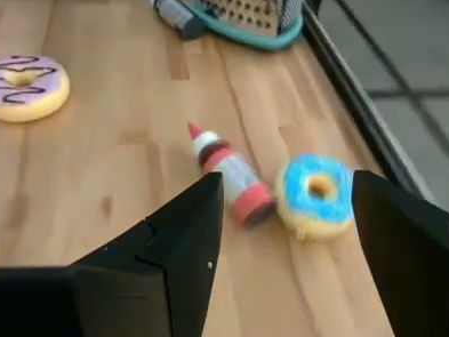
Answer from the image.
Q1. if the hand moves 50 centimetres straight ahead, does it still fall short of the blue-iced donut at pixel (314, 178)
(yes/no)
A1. no

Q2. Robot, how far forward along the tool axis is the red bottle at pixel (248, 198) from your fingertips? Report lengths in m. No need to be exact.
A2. 0.17

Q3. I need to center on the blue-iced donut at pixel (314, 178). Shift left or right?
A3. right

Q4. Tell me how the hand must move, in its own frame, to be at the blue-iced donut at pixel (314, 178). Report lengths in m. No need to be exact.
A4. 0.04 to the right / 0.11 down / 0.21 forward

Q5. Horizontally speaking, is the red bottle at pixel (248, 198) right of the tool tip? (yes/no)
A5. no

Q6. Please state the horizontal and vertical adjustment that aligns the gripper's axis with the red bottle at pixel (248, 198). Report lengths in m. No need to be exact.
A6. 0.02 to the left / 0.10 down

